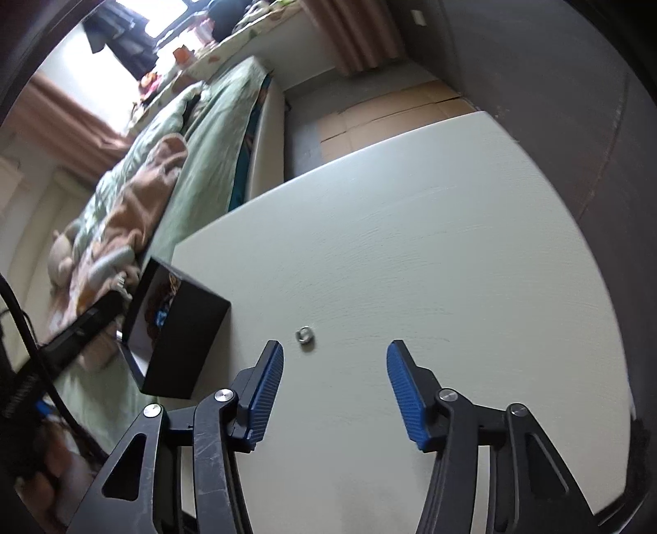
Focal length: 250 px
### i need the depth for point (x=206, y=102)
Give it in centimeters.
Approximately 68.2 centimeters

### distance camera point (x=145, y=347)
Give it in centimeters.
Approximately 23.9 centimeters

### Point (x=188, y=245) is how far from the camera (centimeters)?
Approximately 31.1 centimeters

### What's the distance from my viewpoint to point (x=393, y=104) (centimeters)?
Approximately 92.7 centimeters

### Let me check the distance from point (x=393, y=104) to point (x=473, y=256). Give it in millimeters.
Approximately 1127 millimeters

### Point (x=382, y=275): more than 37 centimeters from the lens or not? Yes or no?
No

